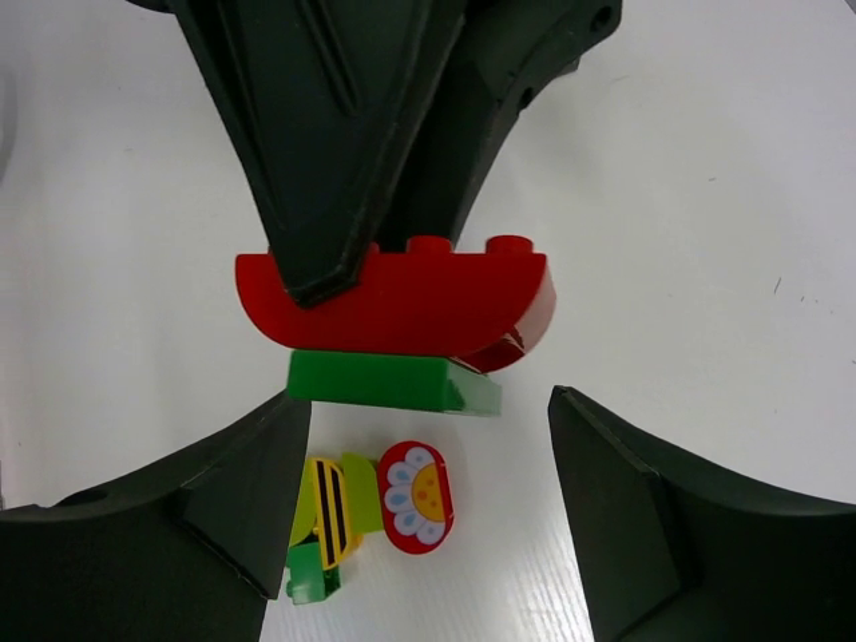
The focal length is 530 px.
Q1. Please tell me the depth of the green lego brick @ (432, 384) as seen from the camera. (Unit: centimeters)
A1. About 9.2 cm.

